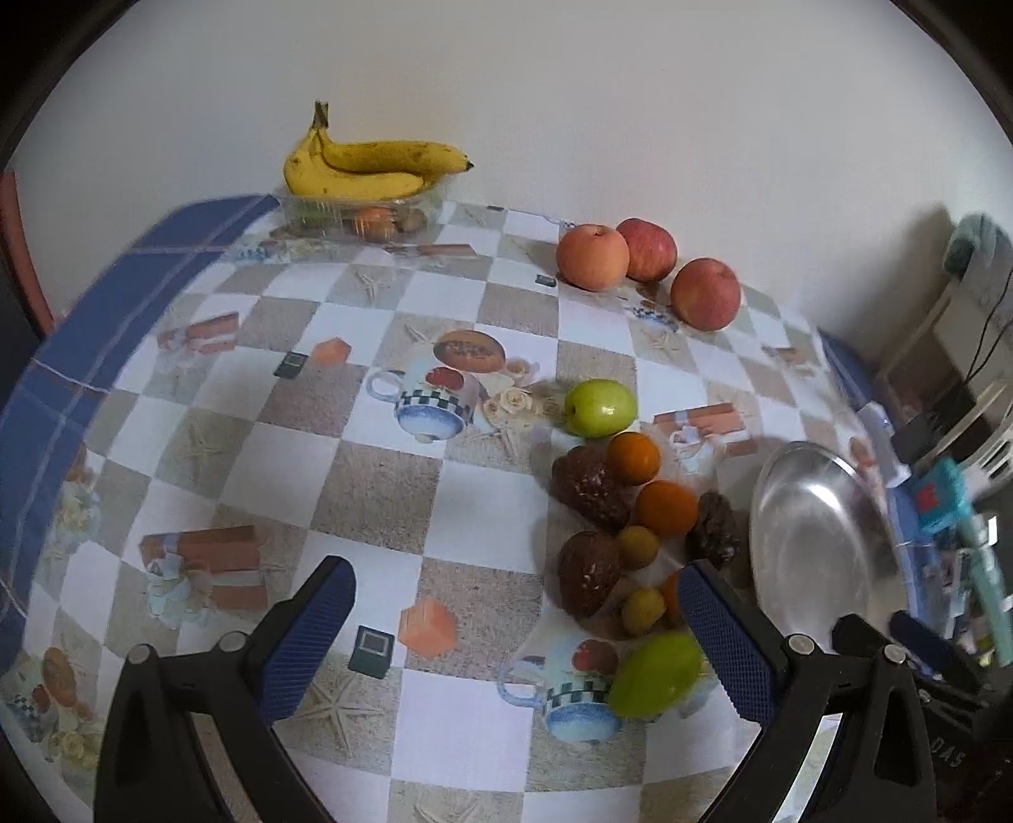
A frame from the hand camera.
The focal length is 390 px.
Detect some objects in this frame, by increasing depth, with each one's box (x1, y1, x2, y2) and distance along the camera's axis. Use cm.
green mango: [608, 631, 703, 719]; 15.9 cm
dark brown wrinkled fruit: [558, 531, 621, 619]; 18.4 cm
small yellow-brown fruit: [621, 587, 666, 636]; 18.6 cm
orange fruit: [660, 570, 681, 622]; 19.5 cm
dark brown wrinkled fruit: [685, 491, 742, 570]; 20.7 cm
orange fruit: [634, 480, 698, 537]; 21.0 cm
dark brown wrinkled fruit: [552, 446, 630, 534]; 21.3 cm
orange fruit: [606, 432, 661, 486]; 22.9 cm
green apple: [564, 379, 638, 439]; 23.7 cm
silver metal bowl: [750, 443, 907, 651]; 25.2 cm
yellow banana: [282, 118, 426, 202]; 29.5 cm
yellow banana: [315, 101, 473, 182]; 30.8 cm
red apple: [556, 224, 629, 292]; 32.6 cm
orange fruit: [353, 207, 395, 241]; 32.9 cm
red apple: [670, 258, 741, 332]; 33.4 cm
clear plastic container: [276, 180, 447, 244]; 34.7 cm
red apple: [617, 218, 677, 283]; 36.3 cm

